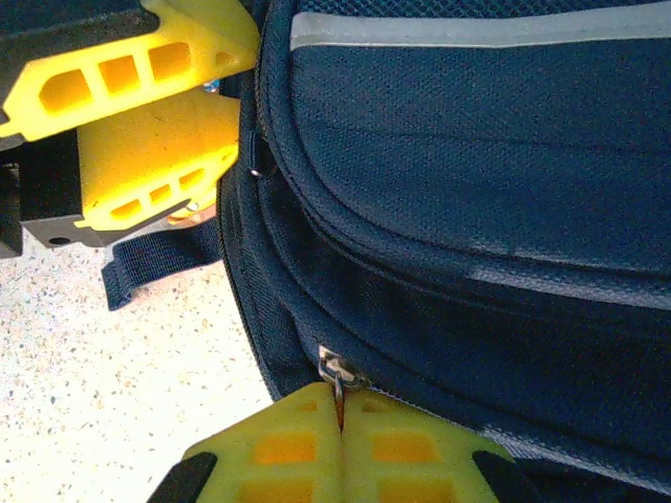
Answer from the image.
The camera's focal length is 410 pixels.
**Question:** I'd like to know how much farther the spot at (377, 293) is than the spot at (430, 462) from where the camera is.
**Answer:** Roughly 1.0 inches

**Question:** I'd like to know how much farther the spot at (55, 463) is than the spot at (106, 165) from where the camera is.
**Answer:** Roughly 4.0 inches

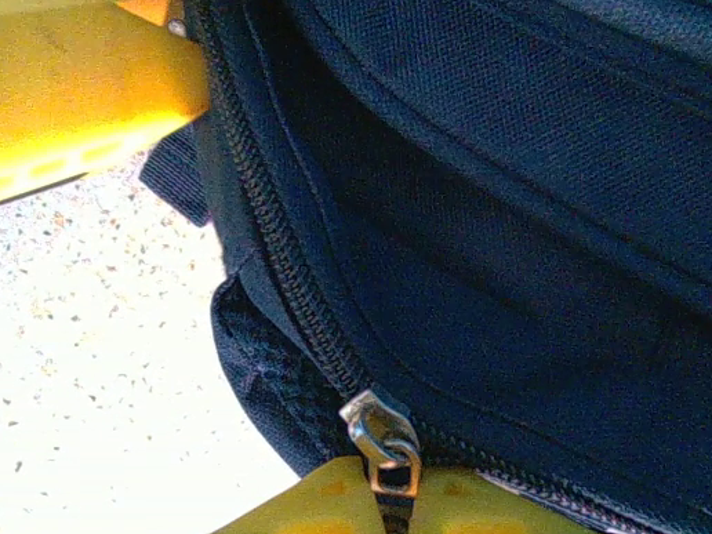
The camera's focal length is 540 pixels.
**Question:** I'd like to know how much farther the spot at (151, 340) is than the spot at (406, 400) from where the camera is.
**Answer:** Roughly 3.5 inches

